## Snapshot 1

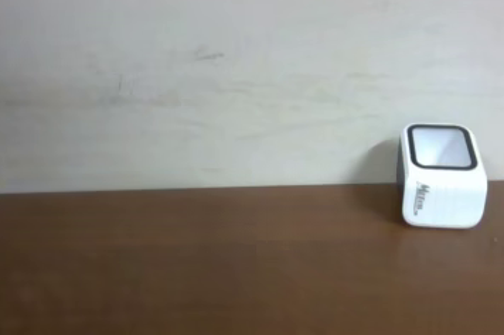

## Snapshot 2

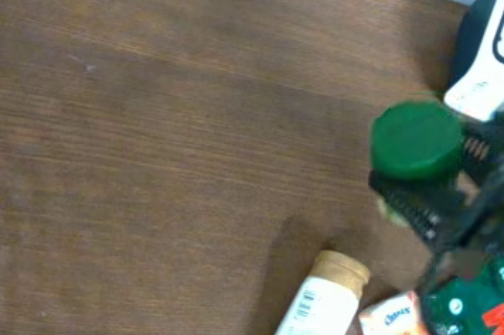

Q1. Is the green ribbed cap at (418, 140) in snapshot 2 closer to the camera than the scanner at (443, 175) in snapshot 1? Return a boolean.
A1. True

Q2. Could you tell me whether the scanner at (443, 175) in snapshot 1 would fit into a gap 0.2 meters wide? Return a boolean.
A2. True

